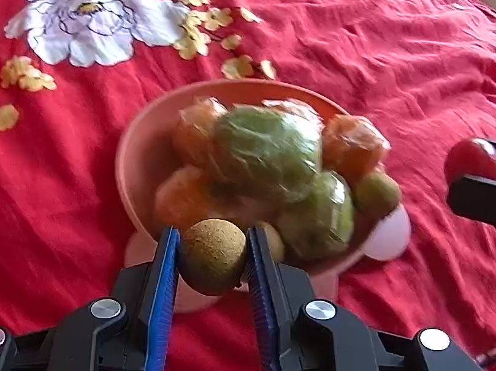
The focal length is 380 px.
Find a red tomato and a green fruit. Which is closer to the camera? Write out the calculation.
Red tomato: at (471, 157), depth ≈ 12.8 cm
Green fruit: at (318, 226), depth ≈ 17.3 cm
Depths: 12.8 < 17.3
Closer to the camera: red tomato
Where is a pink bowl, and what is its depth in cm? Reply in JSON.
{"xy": [148, 159], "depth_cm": 20.0}
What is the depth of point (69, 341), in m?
0.07
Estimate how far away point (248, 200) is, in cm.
17.7
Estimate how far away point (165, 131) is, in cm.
21.5
